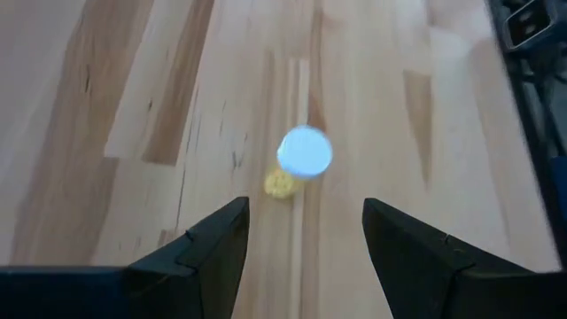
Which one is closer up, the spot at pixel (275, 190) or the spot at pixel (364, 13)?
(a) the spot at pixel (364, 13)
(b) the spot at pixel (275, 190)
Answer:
(b)
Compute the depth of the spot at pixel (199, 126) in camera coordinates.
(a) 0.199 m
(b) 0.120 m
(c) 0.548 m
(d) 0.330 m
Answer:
(a)
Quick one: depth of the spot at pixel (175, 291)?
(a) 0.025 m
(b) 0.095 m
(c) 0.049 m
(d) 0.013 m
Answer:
(c)
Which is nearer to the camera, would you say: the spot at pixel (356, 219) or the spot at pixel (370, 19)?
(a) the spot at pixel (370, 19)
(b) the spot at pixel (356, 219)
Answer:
(b)
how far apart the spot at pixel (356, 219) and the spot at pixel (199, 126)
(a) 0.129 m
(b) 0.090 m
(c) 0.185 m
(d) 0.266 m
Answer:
(a)
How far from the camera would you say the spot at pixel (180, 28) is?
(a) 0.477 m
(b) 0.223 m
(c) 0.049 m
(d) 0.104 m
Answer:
(b)
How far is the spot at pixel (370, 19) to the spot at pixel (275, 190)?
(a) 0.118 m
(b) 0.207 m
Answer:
(b)
